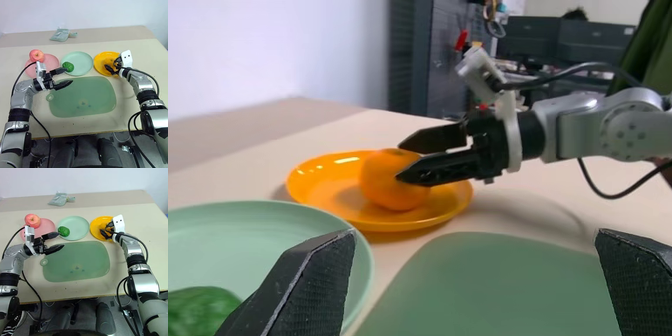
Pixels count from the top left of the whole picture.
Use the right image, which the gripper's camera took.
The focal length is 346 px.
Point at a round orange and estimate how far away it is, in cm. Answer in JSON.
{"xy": [391, 180], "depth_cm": 32.2}
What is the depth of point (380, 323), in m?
0.21
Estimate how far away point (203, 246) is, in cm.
25.6
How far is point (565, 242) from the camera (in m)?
0.33
